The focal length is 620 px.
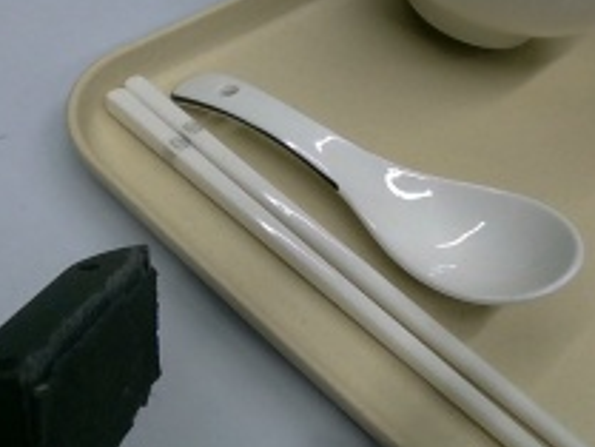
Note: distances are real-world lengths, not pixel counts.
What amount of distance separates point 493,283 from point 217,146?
9.4 centimetres

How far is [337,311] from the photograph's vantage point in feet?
0.555

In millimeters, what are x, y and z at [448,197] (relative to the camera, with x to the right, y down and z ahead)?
(46, -8, 183)

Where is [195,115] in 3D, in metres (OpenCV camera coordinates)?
(-0.034, -0.036, 0.208)

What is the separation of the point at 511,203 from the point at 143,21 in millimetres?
152

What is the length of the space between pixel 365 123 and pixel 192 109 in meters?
0.059

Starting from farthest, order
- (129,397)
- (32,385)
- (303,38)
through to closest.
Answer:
(303,38)
(129,397)
(32,385)

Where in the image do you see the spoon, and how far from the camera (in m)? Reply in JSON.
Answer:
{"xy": [408, 206], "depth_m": 0.182}

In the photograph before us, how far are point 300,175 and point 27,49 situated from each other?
10.9cm

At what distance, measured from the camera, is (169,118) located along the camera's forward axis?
201mm

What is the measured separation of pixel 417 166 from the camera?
0.673 ft

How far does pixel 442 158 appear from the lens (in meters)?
0.209

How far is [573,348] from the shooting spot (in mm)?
169

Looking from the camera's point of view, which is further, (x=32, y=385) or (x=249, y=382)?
(x=249, y=382)

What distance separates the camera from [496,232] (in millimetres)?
178

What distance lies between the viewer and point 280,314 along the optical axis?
167 mm

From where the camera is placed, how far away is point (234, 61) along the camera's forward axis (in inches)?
8.93

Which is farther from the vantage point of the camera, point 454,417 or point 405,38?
point 405,38
